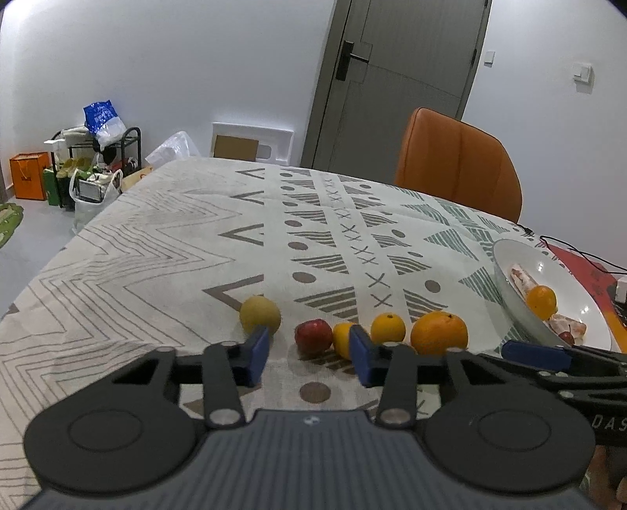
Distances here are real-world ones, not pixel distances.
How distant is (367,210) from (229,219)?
0.175 metres

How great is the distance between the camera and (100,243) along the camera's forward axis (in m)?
0.211

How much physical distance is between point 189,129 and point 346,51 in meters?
0.962

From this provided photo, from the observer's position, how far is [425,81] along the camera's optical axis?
1.323m

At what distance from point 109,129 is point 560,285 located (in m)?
1.878

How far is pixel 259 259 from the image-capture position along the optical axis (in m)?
0.237

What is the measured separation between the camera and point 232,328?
7.08 inches

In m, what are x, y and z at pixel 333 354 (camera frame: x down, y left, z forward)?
(0.059, -0.014, 0.183)

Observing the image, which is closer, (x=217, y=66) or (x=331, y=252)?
(x=331, y=252)

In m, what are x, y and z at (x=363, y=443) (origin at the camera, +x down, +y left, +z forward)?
(0.037, -0.011, 0.051)

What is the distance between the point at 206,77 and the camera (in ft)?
4.151

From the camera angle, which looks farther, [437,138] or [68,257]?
[437,138]

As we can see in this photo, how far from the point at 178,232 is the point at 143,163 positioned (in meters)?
1.614

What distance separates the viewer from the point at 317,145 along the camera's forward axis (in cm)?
154.2

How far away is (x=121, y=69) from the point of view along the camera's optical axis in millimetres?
1135

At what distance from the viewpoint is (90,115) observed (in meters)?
1.088

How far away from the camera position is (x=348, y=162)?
1.603m

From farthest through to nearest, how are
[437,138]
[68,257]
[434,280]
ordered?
[437,138] → [434,280] → [68,257]

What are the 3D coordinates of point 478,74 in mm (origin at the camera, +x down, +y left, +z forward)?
(-1092, -975, 1228)

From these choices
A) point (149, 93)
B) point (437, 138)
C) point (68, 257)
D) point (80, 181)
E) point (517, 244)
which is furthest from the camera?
point (149, 93)

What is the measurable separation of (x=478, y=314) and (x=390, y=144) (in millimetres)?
1527

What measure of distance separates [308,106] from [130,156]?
1.096 metres
